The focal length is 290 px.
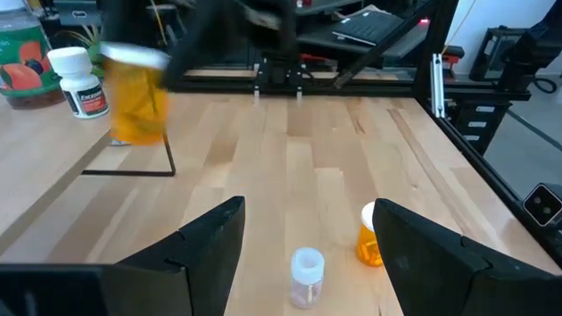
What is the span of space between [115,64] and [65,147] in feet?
0.37

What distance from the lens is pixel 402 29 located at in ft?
2.21

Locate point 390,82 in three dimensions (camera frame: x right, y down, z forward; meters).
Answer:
(0.296, -0.204, 0.779)

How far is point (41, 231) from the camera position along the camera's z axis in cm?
37.8

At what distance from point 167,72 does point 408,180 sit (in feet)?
1.32

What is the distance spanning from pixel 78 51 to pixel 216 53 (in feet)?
0.54

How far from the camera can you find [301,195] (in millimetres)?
442

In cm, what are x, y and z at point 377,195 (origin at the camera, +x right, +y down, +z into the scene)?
(14.9, 5.8, 44.2)

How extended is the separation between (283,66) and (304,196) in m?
0.40

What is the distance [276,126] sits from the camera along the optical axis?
0.61 meters

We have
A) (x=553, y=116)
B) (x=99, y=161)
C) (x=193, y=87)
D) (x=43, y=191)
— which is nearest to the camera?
(x=43, y=191)

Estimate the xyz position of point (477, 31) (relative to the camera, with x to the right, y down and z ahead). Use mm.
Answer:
(2316, -1485, 3354)

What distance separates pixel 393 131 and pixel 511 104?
407 mm

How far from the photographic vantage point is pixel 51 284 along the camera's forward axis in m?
0.04

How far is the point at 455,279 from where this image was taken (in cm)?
6.0

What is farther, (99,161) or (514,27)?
(514,27)

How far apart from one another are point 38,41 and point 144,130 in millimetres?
189

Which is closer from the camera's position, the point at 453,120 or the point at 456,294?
the point at 456,294

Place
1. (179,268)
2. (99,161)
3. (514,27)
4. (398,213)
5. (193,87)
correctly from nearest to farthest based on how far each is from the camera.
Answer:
(179,268)
(398,213)
(99,161)
(193,87)
(514,27)

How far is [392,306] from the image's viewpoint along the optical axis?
0.30 m

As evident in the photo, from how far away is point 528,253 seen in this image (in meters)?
0.35

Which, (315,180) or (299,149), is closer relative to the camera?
(315,180)

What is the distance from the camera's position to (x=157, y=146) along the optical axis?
0.54 metres
